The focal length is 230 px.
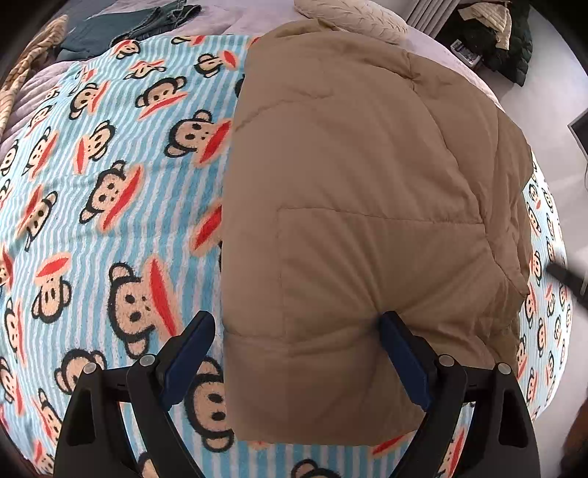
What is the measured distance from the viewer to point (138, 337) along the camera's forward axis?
5.43 inches

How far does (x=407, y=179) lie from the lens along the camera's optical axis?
10.7 cm

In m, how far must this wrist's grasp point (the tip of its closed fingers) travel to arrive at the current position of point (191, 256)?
0.097

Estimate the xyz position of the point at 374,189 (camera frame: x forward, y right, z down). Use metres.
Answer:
(0.105, 0.039, -0.030)

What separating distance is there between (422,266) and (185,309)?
0.532 feet

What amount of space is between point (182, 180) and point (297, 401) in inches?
7.77

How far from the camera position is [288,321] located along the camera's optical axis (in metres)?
0.098

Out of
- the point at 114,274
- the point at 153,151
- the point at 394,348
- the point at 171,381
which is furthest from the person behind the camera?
the point at 153,151

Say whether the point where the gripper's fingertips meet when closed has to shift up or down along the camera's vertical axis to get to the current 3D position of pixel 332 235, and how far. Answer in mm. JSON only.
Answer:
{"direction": "up", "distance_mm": 42}

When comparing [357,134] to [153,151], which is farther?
[153,151]

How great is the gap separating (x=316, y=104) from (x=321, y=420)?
0.179 m

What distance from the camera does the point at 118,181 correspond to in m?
0.169

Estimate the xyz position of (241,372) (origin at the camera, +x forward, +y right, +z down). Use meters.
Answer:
(0.099, -0.027, 0.060)

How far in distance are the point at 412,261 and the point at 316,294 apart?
0.165 ft

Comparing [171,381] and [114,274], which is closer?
[171,381]

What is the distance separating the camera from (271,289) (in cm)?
10.1

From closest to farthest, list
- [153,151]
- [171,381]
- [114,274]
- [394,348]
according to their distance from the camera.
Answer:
[171,381], [394,348], [114,274], [153,151]

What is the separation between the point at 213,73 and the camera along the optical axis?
0.752 feet

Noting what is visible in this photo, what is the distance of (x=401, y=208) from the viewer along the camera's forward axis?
10.4cm

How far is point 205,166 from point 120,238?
105 millimetres

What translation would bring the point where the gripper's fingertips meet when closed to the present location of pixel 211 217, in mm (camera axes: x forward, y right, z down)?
(52, -72, -63)

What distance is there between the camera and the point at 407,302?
102 millimetres

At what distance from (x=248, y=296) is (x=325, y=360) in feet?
0.153

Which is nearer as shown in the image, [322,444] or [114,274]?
[322,444]

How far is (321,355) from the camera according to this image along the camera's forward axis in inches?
3.77

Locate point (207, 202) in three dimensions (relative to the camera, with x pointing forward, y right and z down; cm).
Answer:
(18.6, -7.8, -4.3)

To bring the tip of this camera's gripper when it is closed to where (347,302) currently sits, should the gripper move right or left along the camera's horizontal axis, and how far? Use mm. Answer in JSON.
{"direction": "right", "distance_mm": 24}
